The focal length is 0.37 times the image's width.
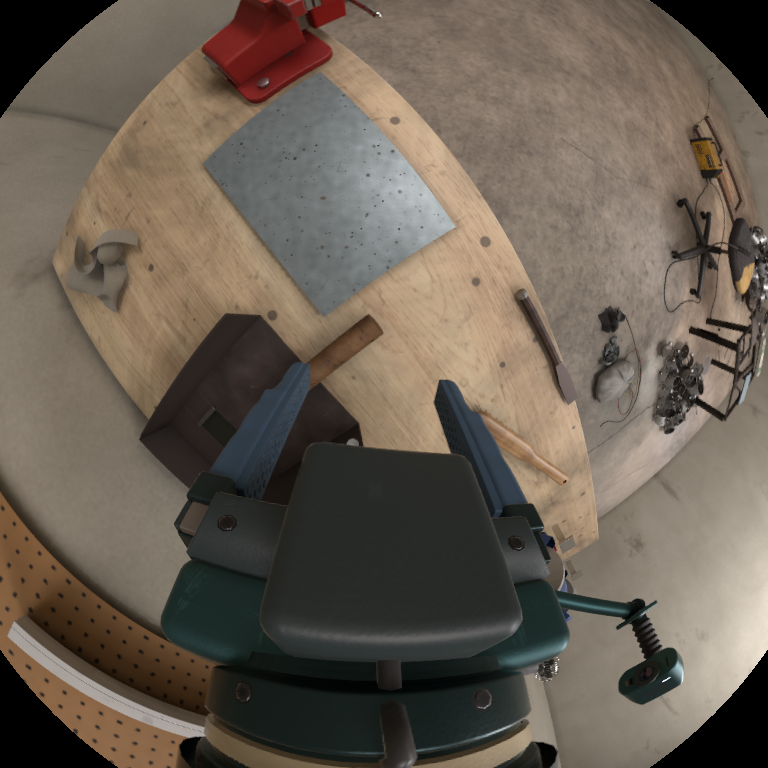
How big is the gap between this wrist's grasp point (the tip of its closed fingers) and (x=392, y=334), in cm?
19.0

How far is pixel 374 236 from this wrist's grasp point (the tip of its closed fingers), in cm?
20.4

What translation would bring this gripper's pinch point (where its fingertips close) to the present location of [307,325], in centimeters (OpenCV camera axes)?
(-9.0, -7.3, 17.1)

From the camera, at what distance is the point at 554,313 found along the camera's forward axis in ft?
3.991

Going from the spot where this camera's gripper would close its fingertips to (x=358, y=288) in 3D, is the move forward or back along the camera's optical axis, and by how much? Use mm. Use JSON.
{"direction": "forward", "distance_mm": 144}

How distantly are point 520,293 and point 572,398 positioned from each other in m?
0.203

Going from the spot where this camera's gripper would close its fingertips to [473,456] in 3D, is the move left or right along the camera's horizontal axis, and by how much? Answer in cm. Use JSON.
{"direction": "right", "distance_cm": 4.1}

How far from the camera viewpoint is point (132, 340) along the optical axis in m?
0.335

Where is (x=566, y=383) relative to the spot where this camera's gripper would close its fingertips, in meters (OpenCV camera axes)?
(0.286, -0.001, 0.200)

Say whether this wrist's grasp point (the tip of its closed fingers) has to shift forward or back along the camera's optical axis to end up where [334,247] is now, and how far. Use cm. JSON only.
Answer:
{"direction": "forward", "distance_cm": 12.3}

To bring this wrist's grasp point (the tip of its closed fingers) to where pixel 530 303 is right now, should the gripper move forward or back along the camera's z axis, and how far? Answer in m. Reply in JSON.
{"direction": "forward", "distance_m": 0.148}

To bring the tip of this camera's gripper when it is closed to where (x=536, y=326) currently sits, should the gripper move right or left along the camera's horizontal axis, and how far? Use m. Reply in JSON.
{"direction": "right", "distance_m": 0.209}

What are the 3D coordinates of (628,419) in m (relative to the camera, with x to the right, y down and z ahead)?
(1.813, 0.263, 1.522)

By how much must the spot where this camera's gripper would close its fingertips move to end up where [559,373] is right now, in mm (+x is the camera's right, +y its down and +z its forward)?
(265, -15, 191)

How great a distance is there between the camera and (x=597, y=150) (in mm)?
807

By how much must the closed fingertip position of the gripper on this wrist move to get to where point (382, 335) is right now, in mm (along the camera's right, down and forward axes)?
(4, -60, 179)

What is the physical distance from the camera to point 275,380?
14.48 inches

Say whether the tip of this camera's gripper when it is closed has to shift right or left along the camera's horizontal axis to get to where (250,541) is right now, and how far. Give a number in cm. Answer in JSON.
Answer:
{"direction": "left", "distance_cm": 2.2}
